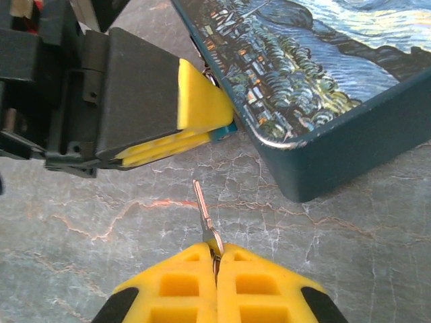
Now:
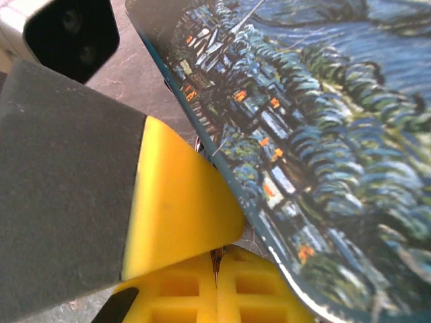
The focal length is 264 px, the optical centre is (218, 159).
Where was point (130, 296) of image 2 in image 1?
on the gripper
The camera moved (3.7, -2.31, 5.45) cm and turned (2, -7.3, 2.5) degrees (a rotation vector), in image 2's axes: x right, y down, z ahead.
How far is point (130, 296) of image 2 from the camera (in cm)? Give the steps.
In image 1: it moves with the camera, so can't triangulate
Estimated depth ~ 6.1 cm
